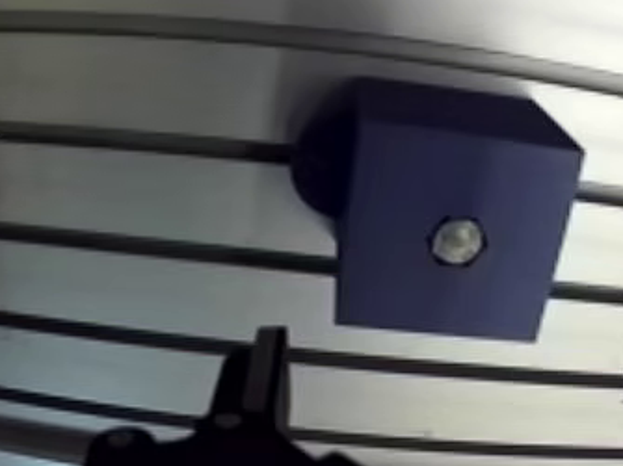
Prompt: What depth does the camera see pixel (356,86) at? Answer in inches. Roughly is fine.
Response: approximately 11 in

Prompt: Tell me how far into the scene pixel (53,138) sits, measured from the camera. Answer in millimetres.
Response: approximately 304 mm

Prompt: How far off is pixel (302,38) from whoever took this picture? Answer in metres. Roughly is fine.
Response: approximately 0.28 m

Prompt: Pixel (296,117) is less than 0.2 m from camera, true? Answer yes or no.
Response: no

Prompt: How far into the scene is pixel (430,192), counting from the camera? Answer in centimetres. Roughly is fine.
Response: approximately 23 cm

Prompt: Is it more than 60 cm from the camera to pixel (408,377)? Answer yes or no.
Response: no

